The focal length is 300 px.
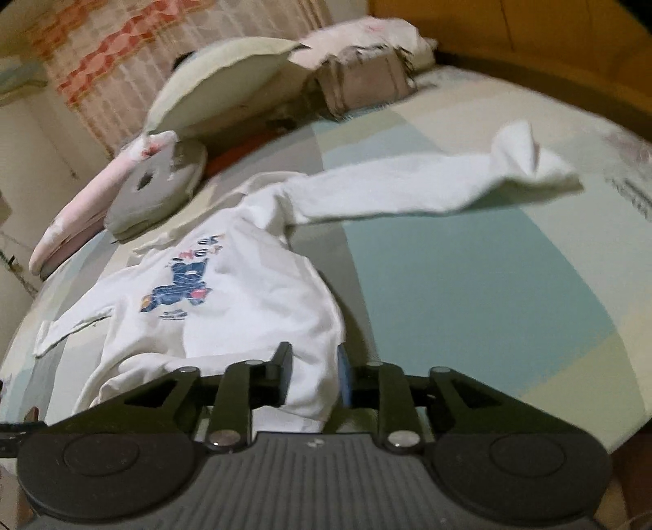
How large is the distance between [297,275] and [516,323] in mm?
169

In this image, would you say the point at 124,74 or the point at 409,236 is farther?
the point at 124,74

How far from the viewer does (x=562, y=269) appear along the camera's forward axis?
0.608 ft

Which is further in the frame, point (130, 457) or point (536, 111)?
point (536, 111)

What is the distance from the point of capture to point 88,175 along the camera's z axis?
7.087ft

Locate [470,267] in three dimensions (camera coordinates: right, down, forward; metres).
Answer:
(0.131, -0.011, 0.231)

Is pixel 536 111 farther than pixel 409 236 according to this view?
Yes

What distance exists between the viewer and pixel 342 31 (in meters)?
0.69

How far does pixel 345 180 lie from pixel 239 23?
2357mm

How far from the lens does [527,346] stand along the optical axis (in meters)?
0.17

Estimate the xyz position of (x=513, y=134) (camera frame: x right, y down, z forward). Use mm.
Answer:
(227, -166, 261)

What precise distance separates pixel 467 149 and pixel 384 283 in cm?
25.5

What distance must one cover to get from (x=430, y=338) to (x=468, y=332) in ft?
0.09

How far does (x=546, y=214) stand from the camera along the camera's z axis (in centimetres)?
22.5

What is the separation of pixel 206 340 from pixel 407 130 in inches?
17.74

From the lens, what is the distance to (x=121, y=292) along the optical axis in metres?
0.47

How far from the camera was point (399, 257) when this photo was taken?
27.4 centimetres

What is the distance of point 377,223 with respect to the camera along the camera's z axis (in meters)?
0.32

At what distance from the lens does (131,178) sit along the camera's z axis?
0.75m

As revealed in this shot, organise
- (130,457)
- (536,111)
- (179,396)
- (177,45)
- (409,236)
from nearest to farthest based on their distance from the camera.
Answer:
(130,457), (179,396), (409,236), (536,111), (177,45)

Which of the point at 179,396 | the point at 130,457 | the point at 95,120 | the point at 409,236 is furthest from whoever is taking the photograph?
the point at 95,120

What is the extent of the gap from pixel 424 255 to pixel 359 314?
0.08m

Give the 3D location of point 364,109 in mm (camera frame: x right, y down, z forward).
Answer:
(116, -393, 615)
